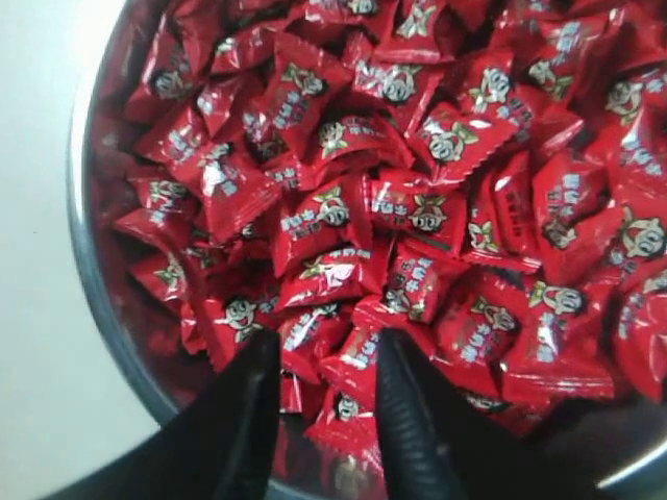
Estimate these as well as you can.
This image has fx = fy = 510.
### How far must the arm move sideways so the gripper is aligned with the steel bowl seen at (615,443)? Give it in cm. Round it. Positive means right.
+7

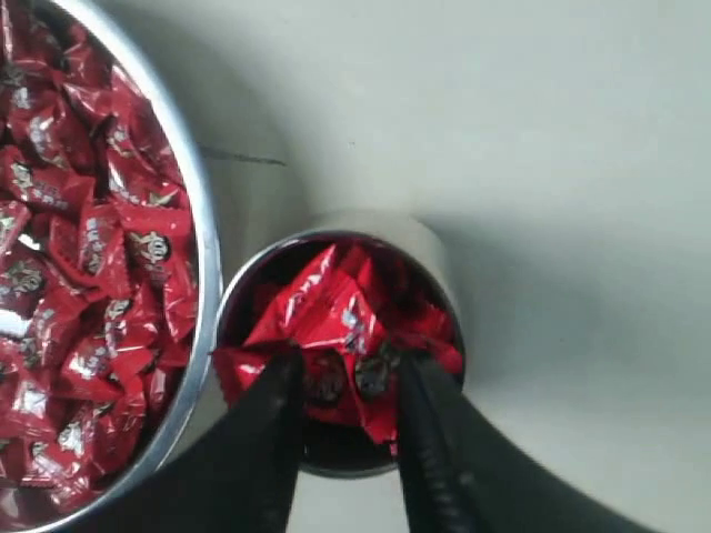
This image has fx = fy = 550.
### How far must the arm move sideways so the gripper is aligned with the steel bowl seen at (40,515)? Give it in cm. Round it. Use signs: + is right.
-12

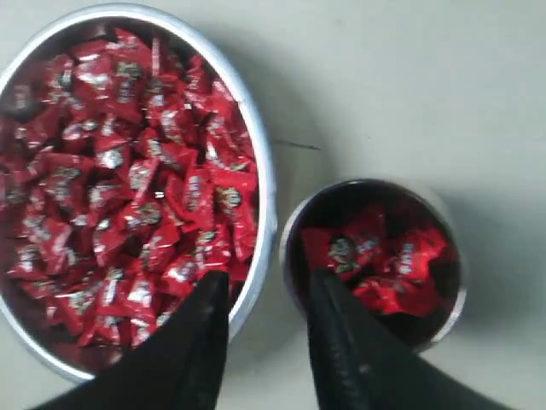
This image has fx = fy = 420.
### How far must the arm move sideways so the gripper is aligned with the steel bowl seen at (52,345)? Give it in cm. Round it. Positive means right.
-14

